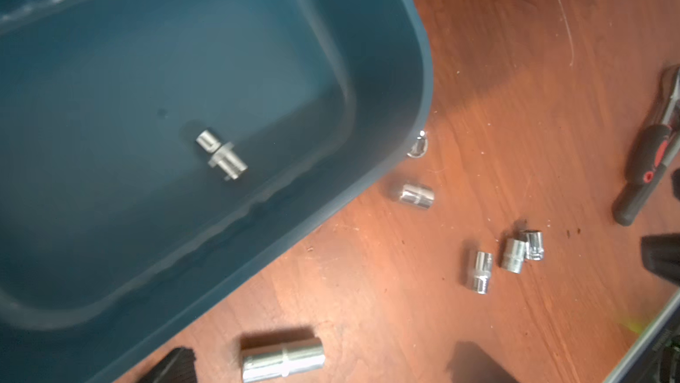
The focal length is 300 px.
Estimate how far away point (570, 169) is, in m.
0.274
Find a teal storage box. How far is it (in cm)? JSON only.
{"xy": [390, 30], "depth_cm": 15.3}
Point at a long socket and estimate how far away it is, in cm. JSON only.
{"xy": [281, 360], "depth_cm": 17.0}
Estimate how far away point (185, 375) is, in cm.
8.7
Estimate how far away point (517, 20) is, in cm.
25.4
